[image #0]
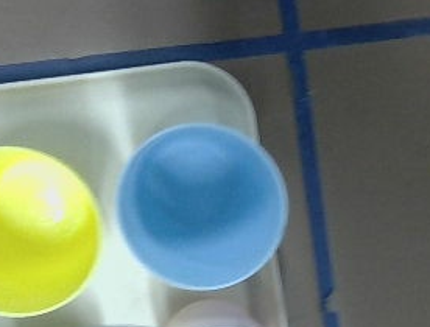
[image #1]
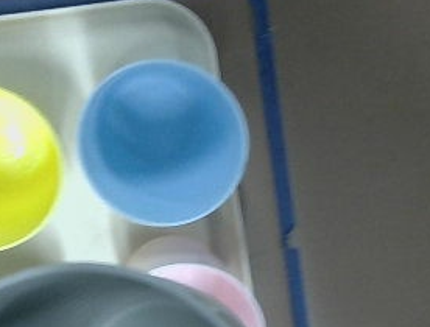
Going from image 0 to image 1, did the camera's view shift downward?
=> yes
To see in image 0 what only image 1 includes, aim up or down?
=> down
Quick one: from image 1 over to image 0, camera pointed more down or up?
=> up
